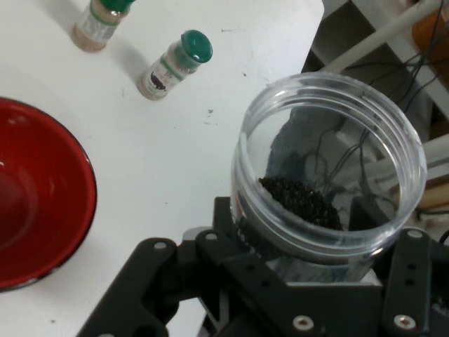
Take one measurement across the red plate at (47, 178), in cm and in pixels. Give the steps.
Physical size ≈ 13.2 cm
Edge pixels: (48, 115), (48, 274)
Size in the image = 274 - 115 = 159 px
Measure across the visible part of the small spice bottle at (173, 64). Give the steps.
Physical size ≈ 3.3 cm
Edge pixels: (163, 54), (185, 77)
Size in the image = √((185 - 163)² + (77 - 54)²) = 32 px
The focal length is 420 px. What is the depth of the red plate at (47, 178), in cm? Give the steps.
Depth = focal length × physical size / size in the image = 420 × 13.2 / 159 = 34.9 cm
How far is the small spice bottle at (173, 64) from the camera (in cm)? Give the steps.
Depth = focal length × physical size / size in the image = 420 × 3.3 / 32 = 43.3 cm
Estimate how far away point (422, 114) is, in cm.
159.0
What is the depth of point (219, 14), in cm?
62.8
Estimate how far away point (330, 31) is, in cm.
143.5
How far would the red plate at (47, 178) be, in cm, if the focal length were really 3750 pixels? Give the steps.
Depth = focal length × physical size / size in the image = 3750 × 13.2 / 159 = 311.3 cm
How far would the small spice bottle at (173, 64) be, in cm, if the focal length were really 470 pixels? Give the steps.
Depth = focal length × physical size / size in the image = 470 × 3.3 / 32 = 48.5 cm
